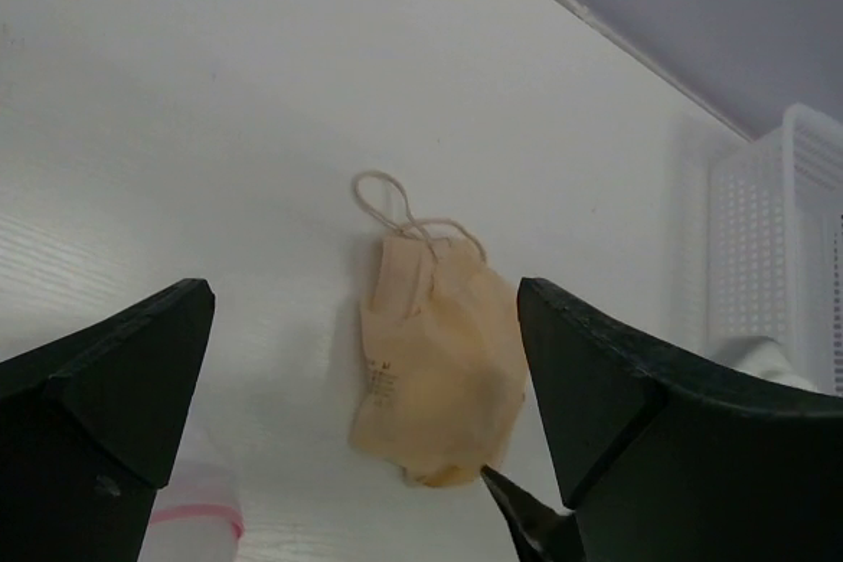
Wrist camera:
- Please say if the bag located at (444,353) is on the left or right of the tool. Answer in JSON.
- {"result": "right"}
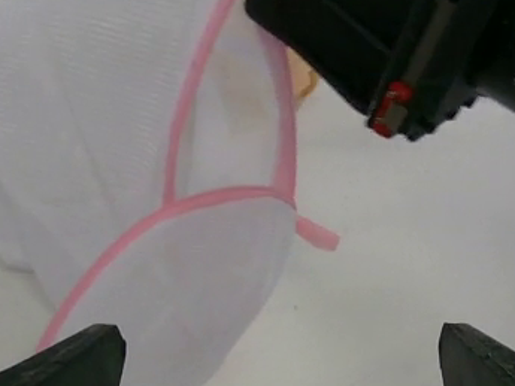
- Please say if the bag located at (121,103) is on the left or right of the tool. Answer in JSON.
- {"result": "left"}
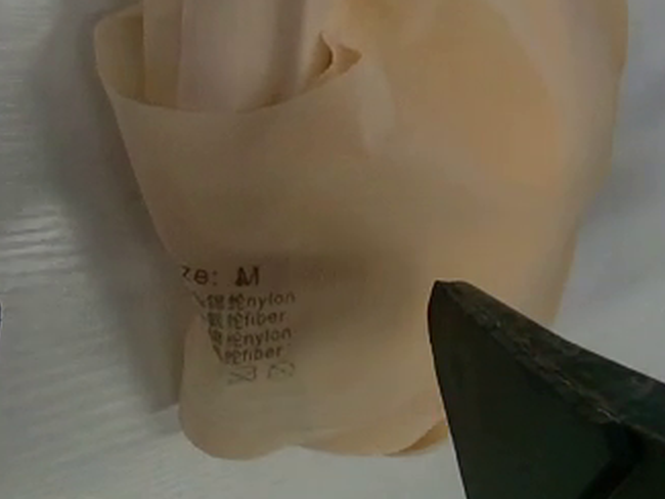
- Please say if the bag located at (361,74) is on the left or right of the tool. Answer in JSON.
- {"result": "right"}
